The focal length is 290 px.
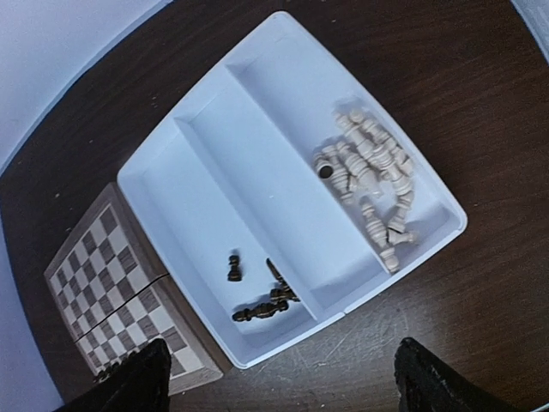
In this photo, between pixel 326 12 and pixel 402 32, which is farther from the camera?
pixel 326 12

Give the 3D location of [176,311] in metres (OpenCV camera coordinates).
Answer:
(-0.122, 0.128, 0.316)

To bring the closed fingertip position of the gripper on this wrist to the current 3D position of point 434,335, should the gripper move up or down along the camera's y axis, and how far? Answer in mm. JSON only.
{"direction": "down", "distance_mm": 84}

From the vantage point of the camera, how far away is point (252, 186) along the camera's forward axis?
304 mm

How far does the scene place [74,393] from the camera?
46.9 cm

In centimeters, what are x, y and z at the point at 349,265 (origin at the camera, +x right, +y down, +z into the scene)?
(6.9, 6.1, 27.5)

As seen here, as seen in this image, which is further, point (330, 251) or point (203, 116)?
point (203, 116)

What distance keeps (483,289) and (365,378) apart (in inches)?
6.32

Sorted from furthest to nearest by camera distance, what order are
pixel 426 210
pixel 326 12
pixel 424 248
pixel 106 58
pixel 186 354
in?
pixel 106 58
pixel 186 354
pixel 326 12
pixel 426 210
pixel 424 248

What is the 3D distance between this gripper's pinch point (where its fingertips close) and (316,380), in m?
0.26

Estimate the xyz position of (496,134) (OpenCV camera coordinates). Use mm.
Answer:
(218, -69, 230)

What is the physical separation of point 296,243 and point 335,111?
136mm

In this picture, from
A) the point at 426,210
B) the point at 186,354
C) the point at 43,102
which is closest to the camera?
the point at 426,210

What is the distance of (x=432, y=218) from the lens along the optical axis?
0.812 ft

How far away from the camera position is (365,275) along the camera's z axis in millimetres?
270

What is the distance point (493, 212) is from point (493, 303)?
0.10 metres

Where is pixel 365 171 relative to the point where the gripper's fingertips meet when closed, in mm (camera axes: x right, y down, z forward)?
(75, -83, 156)

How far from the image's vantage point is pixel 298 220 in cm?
29.0

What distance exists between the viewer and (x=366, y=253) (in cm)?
27.0

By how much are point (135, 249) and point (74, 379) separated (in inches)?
18.09

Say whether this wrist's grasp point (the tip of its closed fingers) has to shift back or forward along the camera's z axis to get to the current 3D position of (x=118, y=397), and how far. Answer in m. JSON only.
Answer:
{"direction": "back", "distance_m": 0.036}

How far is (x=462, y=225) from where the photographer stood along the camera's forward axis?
0.687 ft

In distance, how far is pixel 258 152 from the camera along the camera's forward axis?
30.1 cm

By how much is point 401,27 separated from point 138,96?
34.3cm

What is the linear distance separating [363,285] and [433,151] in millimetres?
145

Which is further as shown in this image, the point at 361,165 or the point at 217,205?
the point at 217,205

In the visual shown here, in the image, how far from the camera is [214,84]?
0.954ft
